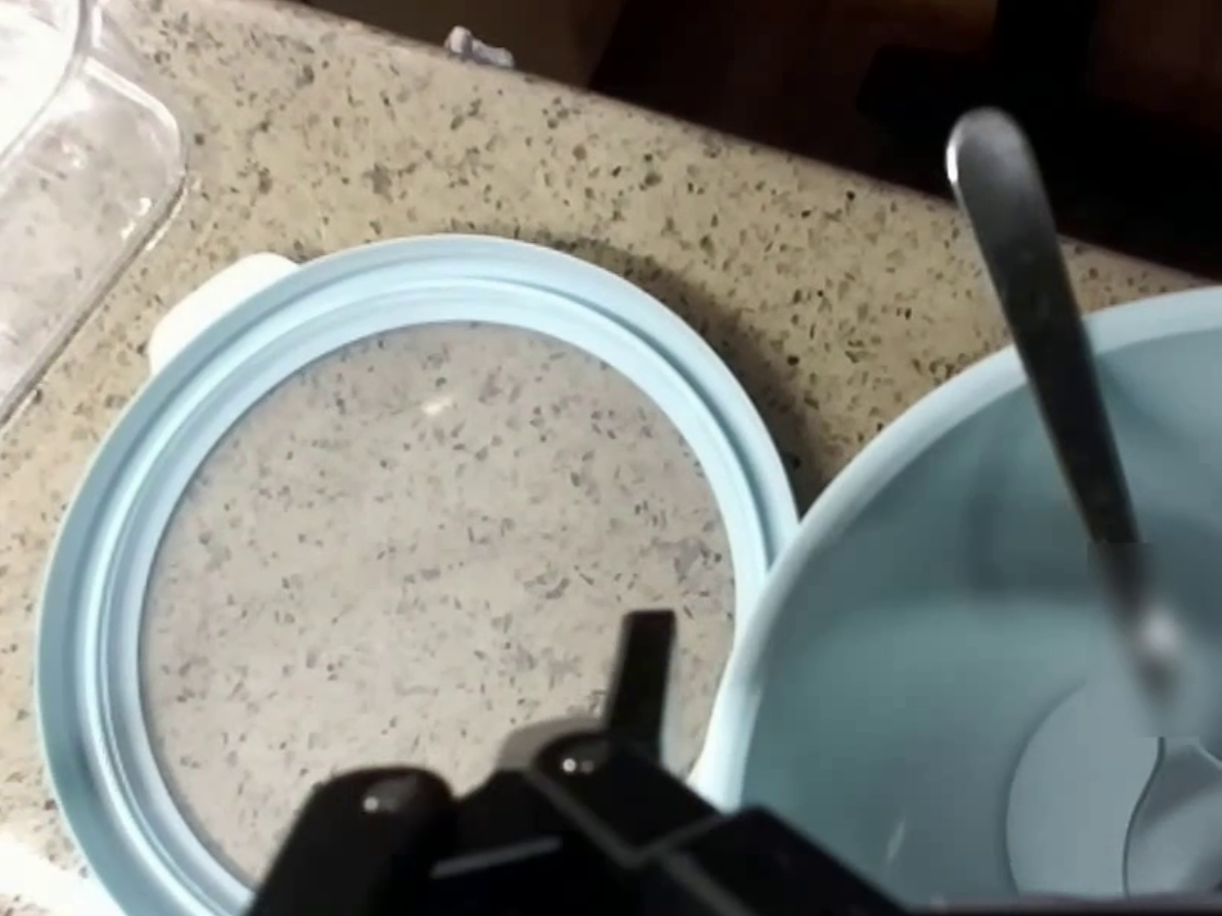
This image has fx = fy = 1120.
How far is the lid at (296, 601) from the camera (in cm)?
26.7
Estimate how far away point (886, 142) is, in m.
1.13
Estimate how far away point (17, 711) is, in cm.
29.1
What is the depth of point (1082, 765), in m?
0.25
